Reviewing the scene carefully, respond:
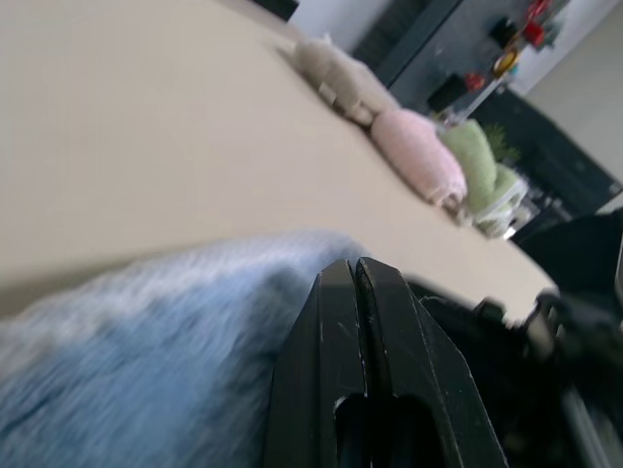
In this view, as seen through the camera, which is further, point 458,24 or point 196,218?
point 458,24

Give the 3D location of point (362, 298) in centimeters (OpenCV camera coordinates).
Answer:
(1.0, 1.2, 7.6)

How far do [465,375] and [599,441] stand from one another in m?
0.073

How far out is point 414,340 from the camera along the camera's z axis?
6.5 centimetres

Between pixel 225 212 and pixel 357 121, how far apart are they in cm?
33.5

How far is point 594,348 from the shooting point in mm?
116

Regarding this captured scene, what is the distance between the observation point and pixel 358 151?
1.304 ft

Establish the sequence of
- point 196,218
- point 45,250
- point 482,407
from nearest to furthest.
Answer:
point 482,407 → point 45,250 → point 196,218

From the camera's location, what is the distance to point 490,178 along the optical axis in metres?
0.476

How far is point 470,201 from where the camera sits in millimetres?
469

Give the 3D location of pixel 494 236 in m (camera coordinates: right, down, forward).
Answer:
(0.248, 0.003, 0.538)

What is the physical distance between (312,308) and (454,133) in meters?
0.473

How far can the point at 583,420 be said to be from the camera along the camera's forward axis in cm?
10.7

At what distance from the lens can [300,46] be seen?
0.471 metres

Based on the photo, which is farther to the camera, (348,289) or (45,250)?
(45,250)

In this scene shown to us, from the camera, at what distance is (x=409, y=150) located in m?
0.443

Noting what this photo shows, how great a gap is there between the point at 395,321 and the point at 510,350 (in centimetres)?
8.5

